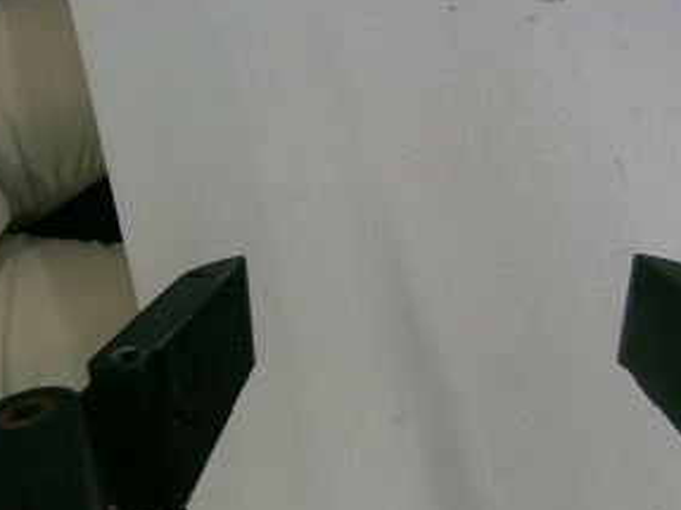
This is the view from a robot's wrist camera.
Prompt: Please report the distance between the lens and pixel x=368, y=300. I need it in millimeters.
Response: From the viewpoint of this photo, pixel x=368, y=300 is 237 millimeters away.

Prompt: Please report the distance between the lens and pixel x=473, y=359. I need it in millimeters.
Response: From the viewpoint of this photo, pixel x=473, y=359 is 227 millimeters away.

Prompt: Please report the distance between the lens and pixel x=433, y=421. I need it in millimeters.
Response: From the viewpoint of this photo, pixel x=433, y=421 is 225 millimeters away.

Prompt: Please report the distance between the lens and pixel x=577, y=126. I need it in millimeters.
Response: From the viewpoint of this photo, pixel x=577, y=126 is 241 millimeters away.

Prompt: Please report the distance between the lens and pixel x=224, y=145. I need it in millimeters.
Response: From the viewpoint of this photo, pixel x=224, y=145 is 257 millimeters away.

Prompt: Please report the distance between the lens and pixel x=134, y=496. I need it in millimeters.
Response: From the viewpoint of this photo, pixel x=134, y=496 is 73 millimeters away.

